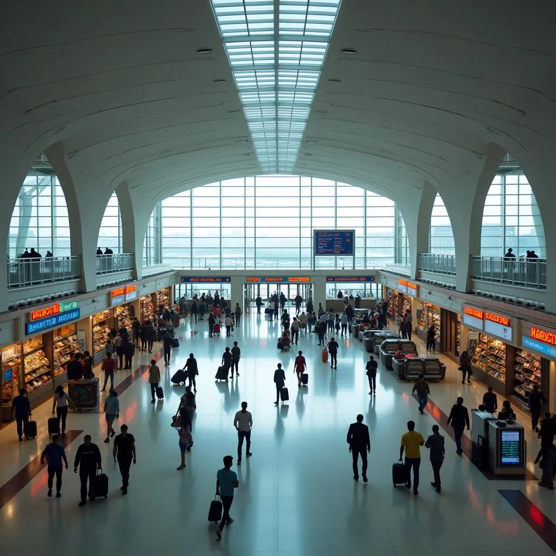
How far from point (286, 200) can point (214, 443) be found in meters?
31.3

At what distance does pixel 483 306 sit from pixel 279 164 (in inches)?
742

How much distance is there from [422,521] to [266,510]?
2242 millimetres

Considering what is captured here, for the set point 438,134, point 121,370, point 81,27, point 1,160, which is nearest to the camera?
point 81,27

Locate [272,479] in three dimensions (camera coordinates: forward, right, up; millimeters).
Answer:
(9891, -96, -3390)

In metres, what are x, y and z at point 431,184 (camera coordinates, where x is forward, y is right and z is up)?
(23.97, 6.26, 3.83)

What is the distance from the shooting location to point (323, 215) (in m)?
41.8

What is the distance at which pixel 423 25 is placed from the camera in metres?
9.16

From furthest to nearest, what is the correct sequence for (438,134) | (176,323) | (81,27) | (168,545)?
(176,323)
(438,134)
(81,27)
(168,545)

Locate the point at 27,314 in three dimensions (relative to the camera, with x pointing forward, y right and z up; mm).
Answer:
(13672, -5838, -854)

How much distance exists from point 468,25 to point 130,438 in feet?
26.8

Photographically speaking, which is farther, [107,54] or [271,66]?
[271,66]

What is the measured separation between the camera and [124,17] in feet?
29.1

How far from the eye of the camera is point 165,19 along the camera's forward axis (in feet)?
30.4

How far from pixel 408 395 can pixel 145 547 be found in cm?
1018

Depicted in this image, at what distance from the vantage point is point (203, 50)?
37.1ft

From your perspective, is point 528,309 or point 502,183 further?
point 502,183

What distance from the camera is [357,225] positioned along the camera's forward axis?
41750 millimetres

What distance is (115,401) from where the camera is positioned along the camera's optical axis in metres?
12.0

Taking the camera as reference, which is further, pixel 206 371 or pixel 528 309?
pixel 206 371

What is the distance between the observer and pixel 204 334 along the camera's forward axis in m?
28.9

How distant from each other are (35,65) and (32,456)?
7.14 metres

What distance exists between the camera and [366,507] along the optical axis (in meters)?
8.74
